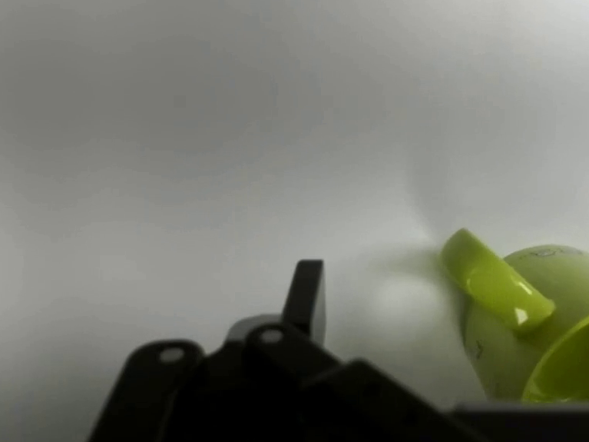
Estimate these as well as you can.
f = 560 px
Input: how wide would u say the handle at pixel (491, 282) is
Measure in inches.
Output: 0.7in.
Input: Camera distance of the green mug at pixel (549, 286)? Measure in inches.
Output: 8.9in.
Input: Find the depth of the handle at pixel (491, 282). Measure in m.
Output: 0.215m.
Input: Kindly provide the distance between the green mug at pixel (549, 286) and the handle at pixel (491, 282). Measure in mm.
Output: 28mm.
